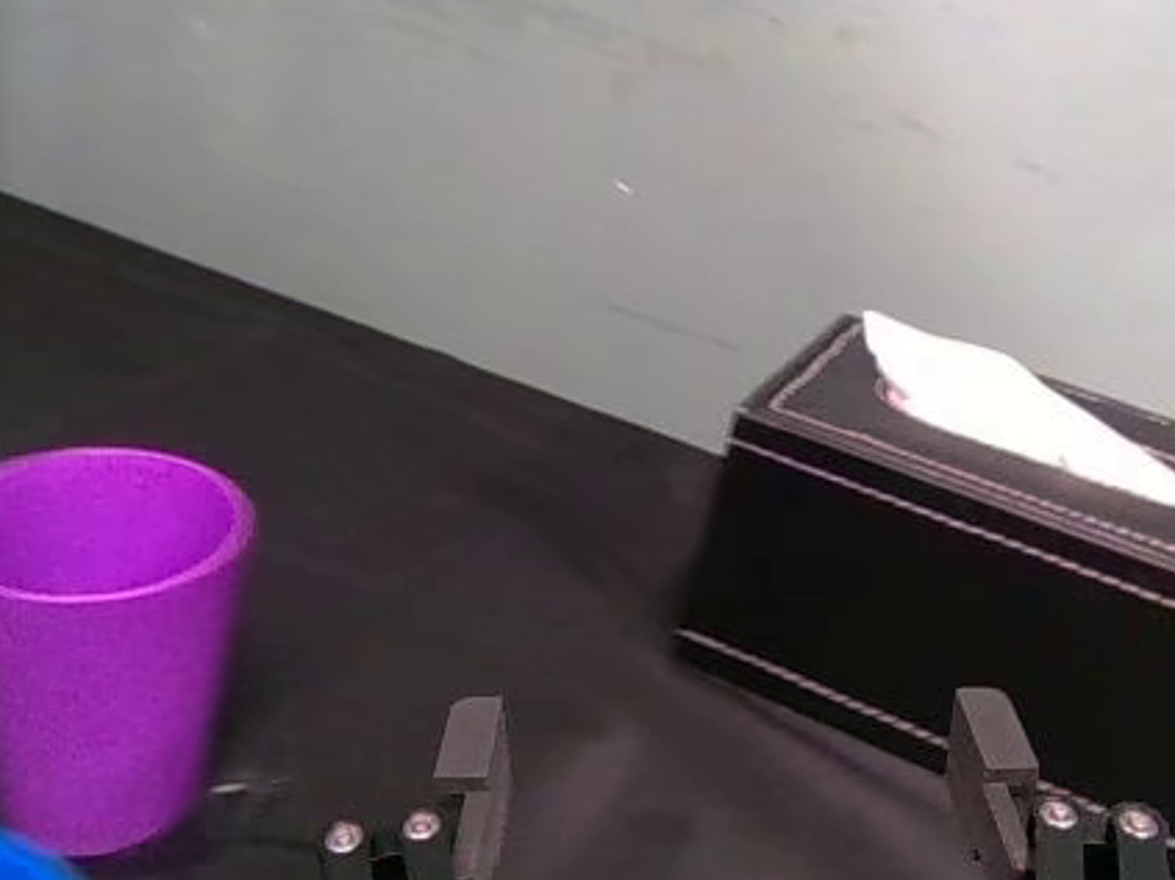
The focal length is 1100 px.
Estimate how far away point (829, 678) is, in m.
0.35
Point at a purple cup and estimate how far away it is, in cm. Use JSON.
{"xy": [84, 564], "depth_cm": 28.0}
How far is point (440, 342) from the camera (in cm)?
89.1
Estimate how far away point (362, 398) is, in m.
0.50
